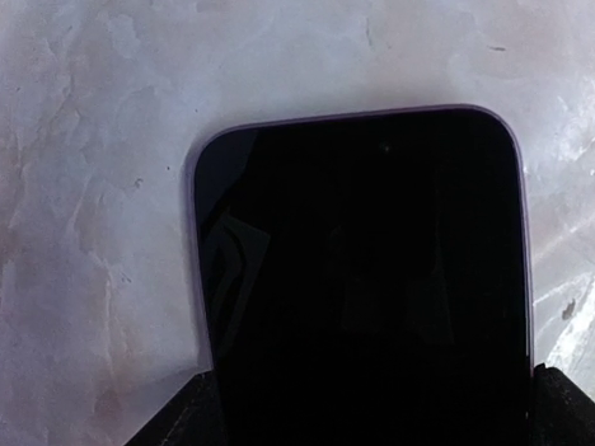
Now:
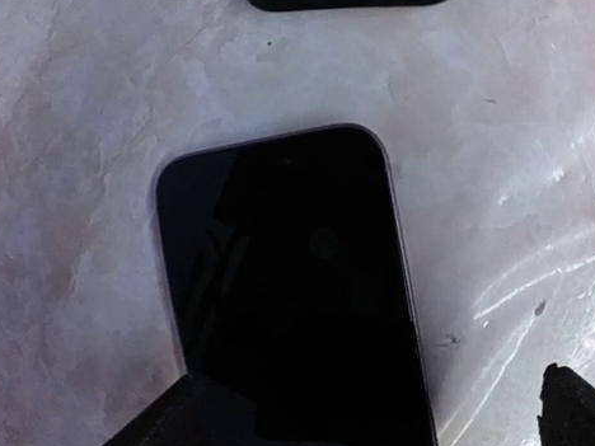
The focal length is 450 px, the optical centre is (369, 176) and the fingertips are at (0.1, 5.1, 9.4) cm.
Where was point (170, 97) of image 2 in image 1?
[94, 63]
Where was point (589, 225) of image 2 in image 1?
out of view
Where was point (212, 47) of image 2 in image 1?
out of view
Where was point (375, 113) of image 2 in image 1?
[351, 68]
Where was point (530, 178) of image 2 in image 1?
[552, 146]
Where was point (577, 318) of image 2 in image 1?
out of view
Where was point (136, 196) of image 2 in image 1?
[58, 190]
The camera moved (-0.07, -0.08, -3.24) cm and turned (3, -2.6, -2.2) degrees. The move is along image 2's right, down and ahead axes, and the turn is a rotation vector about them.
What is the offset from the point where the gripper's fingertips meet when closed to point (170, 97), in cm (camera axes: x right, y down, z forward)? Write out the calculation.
In image 1: (94, 63)
Lens distortion: too large to triangulate
Depth by eye ≈ 13.8 cm
Right of the camera ≈ -6.6 cm
Down from the camera ≈ -2.6 cm
Offset = (right, down, depth) - fingertips = (-6.6, -2.6, 13.8) - (0.1, 5.1, 9.4) = (-6.7, -7.7, 4.4) cm
Is that point where the fingertips would close? no
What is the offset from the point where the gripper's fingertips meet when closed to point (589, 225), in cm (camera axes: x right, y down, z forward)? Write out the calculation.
In image 1: out of view, so can't triangulate
Depth by eye ≈ 13.1 cm
Right of the camera ≈ 7.0 cm
Down from the camera ≈ 1.6 cm
Offset = (right, down, depth) - fingertips = (7.0, 1.6, 13.1) - (0.1, 5.1, 9.4) = (6.9, -3.5, 3.7) cm
Is that point where the fingertips would close? no
